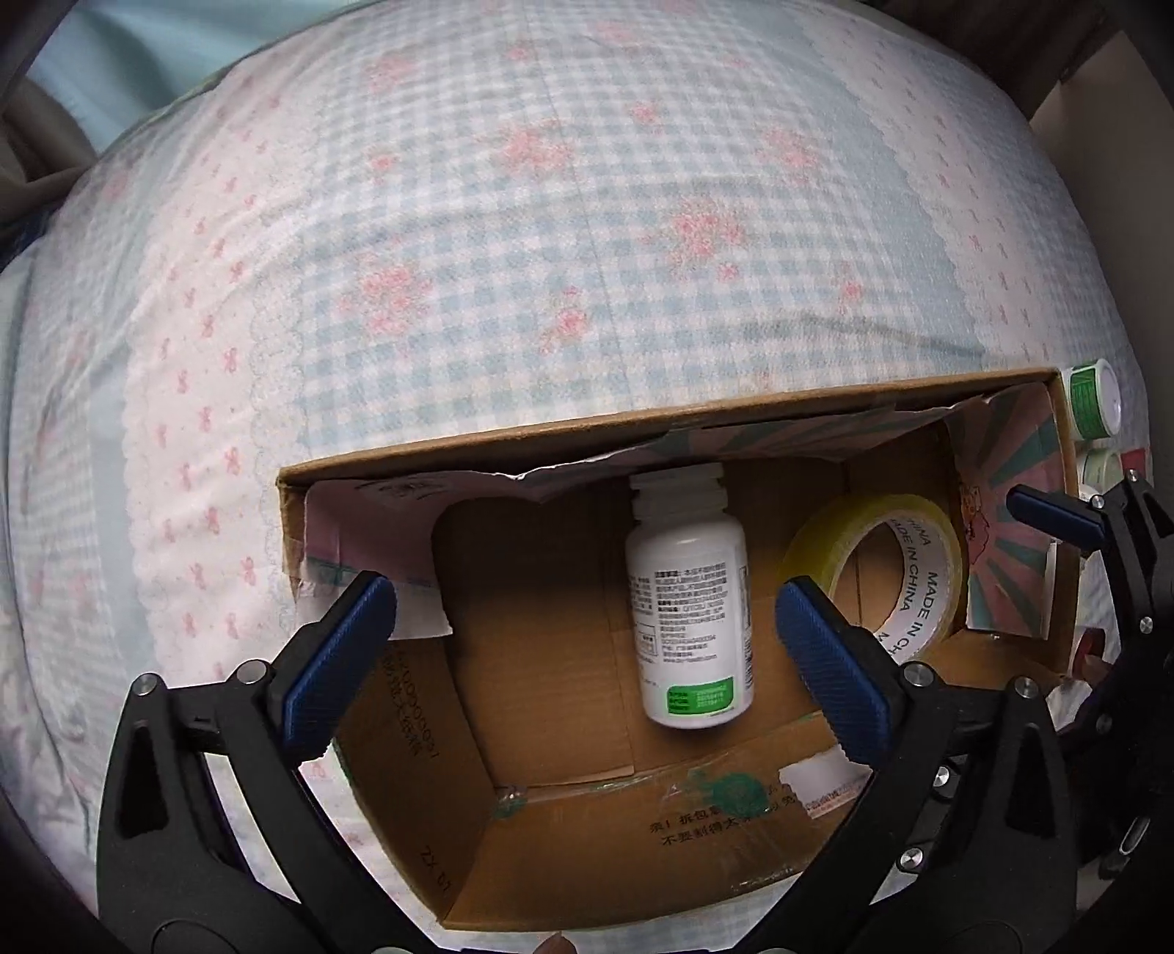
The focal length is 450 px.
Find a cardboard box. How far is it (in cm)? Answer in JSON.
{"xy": [511, 773], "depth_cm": 18.1}
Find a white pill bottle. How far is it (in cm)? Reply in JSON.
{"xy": [687, 548], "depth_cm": 15.7}
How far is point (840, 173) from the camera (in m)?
0.229
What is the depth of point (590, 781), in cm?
18.2
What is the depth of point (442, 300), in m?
0.207
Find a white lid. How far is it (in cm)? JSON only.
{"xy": [674, 492], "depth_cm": 16.3}
